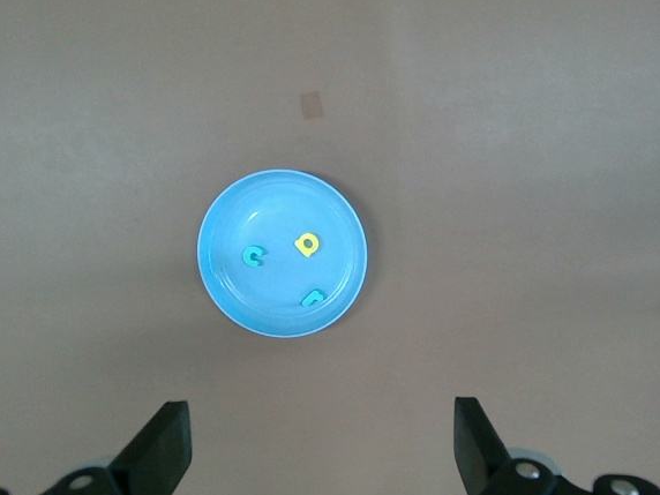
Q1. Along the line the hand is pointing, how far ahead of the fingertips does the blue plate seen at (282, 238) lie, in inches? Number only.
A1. 15

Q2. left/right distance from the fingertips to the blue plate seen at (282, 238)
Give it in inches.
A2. left by 3

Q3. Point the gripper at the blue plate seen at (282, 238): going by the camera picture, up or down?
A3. up

